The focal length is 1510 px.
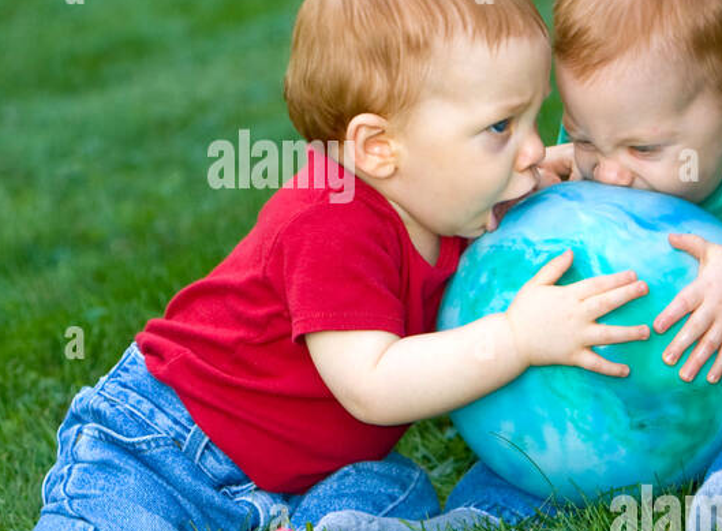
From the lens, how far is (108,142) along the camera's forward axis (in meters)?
8.69

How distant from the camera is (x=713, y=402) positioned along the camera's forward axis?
378 centimetres

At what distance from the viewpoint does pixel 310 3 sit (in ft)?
12.7

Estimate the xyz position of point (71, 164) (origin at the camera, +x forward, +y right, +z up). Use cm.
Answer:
(821, -159, 55)

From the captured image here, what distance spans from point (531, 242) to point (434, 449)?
1.13 meters

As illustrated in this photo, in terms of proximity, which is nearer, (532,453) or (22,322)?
(532,453)

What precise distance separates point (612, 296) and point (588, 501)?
1.97ft

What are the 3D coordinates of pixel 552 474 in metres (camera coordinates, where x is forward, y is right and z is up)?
(3.89, 0.48, -0.53)

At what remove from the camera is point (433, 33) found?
368 cm

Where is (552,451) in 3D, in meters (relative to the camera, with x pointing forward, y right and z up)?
(3.83, 0.48, -0.46)

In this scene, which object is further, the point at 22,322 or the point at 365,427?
the point at 22,322

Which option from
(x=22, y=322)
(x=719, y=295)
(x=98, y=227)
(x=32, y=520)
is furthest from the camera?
(x=98, y=227)

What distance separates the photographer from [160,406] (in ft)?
13.7

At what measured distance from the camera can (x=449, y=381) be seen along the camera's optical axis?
371 centimetres

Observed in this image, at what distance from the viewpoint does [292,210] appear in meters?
3.92

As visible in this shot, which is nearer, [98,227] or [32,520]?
[32,520]

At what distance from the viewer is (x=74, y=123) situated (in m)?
9.24

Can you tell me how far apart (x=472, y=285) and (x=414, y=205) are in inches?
10.2

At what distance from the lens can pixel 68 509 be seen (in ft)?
13.2

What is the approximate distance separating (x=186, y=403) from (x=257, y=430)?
21 centimetres

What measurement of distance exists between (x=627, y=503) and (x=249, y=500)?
3.39 ft

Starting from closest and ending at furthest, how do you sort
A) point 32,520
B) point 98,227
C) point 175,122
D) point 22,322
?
point 32,520, point 22,322, point 98,227, point 175,122

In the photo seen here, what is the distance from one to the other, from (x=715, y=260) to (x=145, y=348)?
1.60 m
